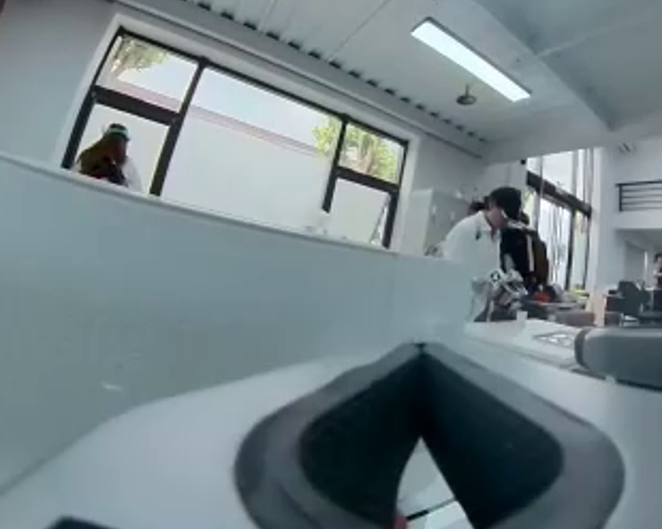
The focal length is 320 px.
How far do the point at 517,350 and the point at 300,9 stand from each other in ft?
9.49

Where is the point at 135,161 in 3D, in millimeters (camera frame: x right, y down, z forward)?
(-1816, -848, 2767)

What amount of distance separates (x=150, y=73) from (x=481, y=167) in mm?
4202

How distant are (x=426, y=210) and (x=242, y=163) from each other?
1.98m

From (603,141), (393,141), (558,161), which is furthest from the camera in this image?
(558,161)

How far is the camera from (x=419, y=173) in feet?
12.15

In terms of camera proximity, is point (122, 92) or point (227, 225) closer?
point (227, 225)

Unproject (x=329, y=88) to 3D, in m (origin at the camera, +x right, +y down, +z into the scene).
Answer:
(-0.080, -1.841, 3.115)

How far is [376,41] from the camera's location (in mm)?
2416

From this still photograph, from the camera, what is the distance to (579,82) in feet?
6.45

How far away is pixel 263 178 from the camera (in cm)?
328.2

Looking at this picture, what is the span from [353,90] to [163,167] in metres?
2.04

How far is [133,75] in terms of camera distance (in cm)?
260.4

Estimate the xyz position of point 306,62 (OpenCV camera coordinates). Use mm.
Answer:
(-335, -1991, 2884)

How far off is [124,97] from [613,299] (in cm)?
397.4

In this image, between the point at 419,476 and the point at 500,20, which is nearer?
the point at 419,476

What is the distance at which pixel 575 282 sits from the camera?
4.99 m

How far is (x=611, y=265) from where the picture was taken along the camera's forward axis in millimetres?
4695

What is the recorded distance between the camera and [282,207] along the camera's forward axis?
11.168 feet

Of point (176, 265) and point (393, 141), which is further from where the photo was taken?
point (393, 141)

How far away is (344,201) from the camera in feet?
11.85

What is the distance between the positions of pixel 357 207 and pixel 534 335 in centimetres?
268.6

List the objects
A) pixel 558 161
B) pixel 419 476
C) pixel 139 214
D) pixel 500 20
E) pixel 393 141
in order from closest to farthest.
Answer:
pixel 139 214, pixel 419 476, pixel 500 20, pixel 393 141, pixel 558 161
